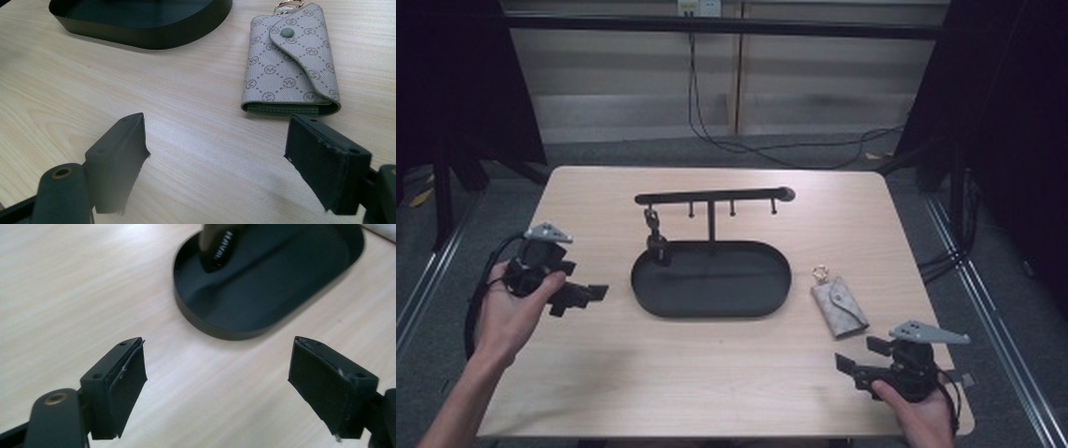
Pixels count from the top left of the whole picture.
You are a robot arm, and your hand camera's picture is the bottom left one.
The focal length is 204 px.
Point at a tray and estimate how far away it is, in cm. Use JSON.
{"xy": [262, 289], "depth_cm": 27.0}
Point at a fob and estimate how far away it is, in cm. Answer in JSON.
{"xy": [217, 247], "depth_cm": 19.8}
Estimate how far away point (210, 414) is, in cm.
20.7
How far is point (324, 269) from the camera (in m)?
0.292
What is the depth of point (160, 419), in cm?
20.1
